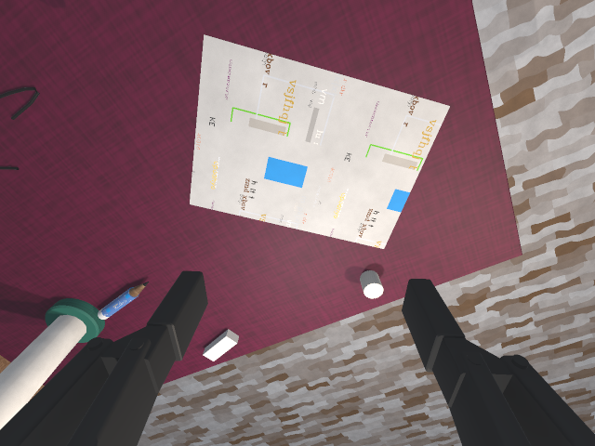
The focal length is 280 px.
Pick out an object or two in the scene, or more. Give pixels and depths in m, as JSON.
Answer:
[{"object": "cap", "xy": [371, 284], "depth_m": 0.421}, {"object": "marker", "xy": [121, 301], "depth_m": 0.461}, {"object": "block", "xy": [220, 345], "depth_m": 0.507}]

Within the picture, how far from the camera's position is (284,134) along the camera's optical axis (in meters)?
0.355

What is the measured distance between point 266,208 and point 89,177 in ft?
0.807

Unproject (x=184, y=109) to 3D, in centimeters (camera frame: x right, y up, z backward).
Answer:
(-13.9, 14.0, -34.4)

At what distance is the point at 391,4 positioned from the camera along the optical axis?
29.4 centimetres

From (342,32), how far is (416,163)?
18.1 cm

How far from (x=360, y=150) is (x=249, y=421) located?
220.3 centimetres

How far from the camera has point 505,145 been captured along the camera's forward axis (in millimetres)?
1081

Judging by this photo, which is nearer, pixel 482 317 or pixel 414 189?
pixel 414 189

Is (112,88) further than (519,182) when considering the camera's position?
No

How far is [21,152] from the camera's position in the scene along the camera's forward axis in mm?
372

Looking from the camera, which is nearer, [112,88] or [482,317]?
[112,88]

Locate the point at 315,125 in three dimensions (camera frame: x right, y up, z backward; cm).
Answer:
(2.3, 12.2, -35.0)

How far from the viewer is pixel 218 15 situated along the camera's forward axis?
30.1 centimetres

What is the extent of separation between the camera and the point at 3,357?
55.7 cm

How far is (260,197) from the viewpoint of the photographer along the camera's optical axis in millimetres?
395

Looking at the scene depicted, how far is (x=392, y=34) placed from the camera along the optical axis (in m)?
0.307

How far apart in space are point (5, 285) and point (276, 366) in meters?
1.474
